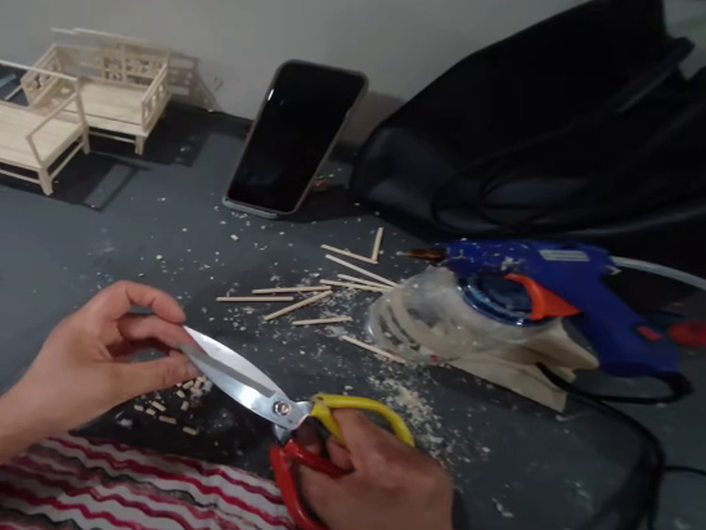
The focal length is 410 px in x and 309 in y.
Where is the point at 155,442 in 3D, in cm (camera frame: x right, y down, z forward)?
(-12.9, 16.8, 25.4)

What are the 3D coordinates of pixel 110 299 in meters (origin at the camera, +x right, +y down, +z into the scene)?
(-0.125, 0.024, 0.194)

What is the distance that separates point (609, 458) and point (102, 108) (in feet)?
2.026

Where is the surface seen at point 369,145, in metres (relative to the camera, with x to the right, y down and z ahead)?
(0.010, -0.158, 0.473)

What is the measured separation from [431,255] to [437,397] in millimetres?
177

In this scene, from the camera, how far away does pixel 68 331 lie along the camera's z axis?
0.178 m

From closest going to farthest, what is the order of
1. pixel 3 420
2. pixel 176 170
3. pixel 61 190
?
pixel 3 420, pixel 61 190, pixel 176 170

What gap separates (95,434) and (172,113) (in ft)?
1.546

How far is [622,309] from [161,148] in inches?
16.68

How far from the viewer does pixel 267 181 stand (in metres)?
0.404

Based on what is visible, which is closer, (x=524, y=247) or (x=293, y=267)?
(x=524, y=247)

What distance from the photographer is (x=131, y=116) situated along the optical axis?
1.335 feet

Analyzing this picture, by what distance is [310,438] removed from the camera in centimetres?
28.2

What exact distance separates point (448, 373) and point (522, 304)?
12.2 cm

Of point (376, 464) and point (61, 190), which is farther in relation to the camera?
point (61, 190)

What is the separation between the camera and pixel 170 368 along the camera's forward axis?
0.204 m

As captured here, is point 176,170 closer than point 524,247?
No

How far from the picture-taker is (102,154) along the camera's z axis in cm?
40.5

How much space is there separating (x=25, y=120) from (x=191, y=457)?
17.39 inches

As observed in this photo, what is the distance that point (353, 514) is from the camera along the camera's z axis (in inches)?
9.38

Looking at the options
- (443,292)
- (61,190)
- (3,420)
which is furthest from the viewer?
(61,190)

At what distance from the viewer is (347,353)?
1.212 ft

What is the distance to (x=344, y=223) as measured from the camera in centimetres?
46.5
